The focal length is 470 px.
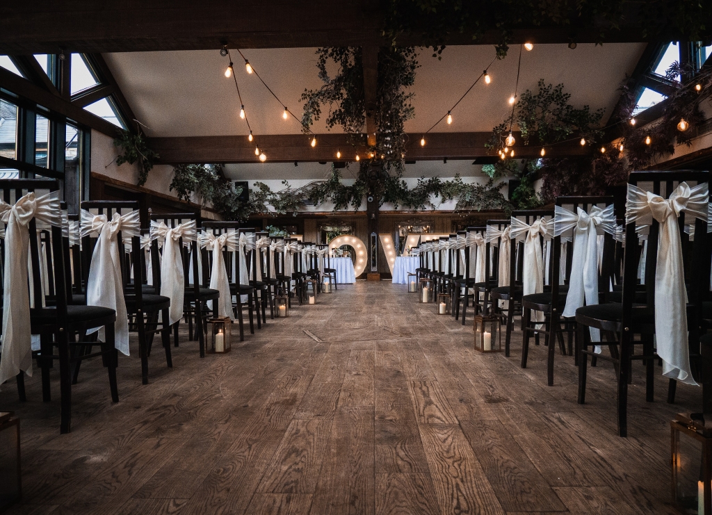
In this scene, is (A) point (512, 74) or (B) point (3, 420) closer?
(B) point (3, 420)

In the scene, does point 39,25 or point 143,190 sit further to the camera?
point 143,190

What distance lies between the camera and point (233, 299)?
596 cm

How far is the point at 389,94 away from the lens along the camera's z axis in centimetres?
791

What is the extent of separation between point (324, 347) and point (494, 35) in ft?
13.5

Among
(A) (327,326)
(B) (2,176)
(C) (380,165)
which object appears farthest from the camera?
(C) (380,165)

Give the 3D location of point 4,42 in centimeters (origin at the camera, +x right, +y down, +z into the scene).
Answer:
(-378, -231, 506)

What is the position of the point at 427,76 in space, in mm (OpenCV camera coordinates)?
(1370, -3489, 9039)

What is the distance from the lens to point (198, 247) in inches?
161

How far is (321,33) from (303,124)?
3372mm

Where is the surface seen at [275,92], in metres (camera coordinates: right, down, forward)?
(-1.62, -3.33, 9.46)

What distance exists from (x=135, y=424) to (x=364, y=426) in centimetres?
95

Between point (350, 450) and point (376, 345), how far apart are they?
2106 millimetres

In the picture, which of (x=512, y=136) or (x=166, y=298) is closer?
(x=166, y=298)

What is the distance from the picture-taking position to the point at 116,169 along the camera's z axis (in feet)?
30.6

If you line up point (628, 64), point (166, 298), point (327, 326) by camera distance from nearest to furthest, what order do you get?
point (166, 298) < point (327, 326) < point (628, 64)

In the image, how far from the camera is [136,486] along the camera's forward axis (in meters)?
1.40

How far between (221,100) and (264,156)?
1875mm

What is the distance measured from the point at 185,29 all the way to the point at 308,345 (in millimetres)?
3672

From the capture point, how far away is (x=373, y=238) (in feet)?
48.0

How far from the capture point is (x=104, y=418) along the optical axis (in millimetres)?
2023

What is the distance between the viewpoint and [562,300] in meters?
2.69

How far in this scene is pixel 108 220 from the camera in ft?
8.59
